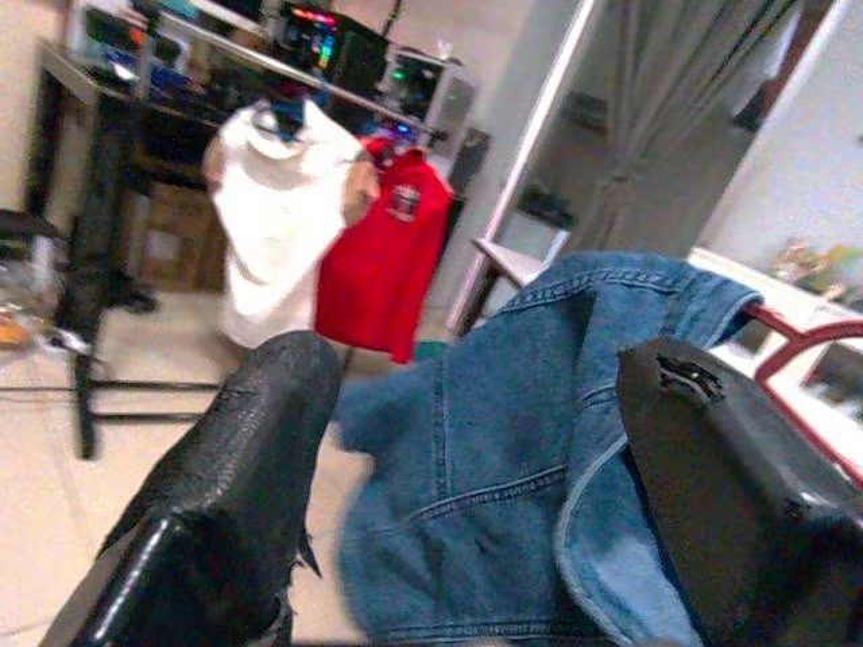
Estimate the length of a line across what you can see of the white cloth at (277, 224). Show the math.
Physical size ≈ 24.8 cm
Endpoints: (220, 219), (341, 230)
Size in the image = √((341 - 220)² + (230 - 219)²) = 121 px
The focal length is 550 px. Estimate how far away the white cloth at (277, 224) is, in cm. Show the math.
Depth = focal length · physical size / size in the image = 550 · 24.8 / 121 = 112.7 cm
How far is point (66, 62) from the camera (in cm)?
127.4
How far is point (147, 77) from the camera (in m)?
1.121
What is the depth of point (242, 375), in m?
0.080
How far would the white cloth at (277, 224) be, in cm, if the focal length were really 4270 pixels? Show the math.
Depth = focal length · physical size / size in the image = 4270 · 24.8 / 121 = 875.2 cm
